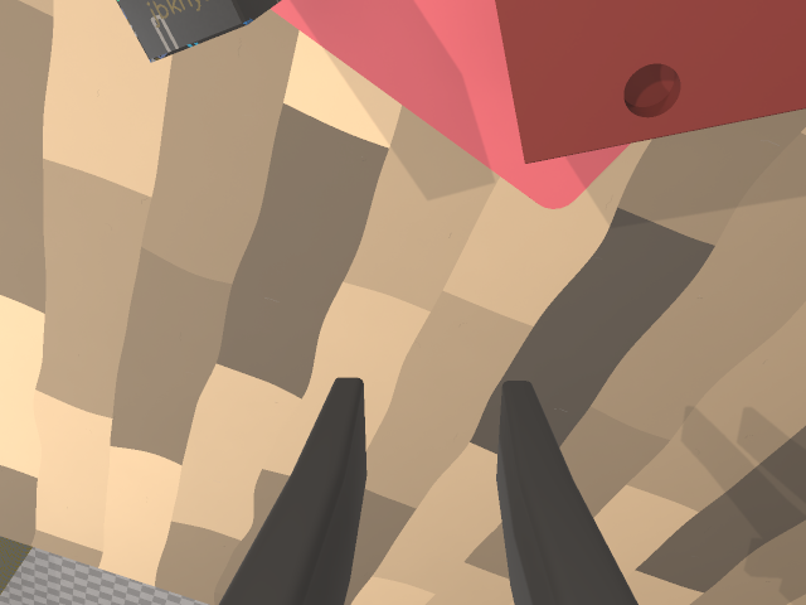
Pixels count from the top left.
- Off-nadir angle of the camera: 37 degrees
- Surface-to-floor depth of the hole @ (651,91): 0.009 m
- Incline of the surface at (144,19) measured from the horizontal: 0 degrees
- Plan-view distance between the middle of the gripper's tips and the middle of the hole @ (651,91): 0.050 m
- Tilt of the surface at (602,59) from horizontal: 0 degrees
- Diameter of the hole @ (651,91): 0.015 m
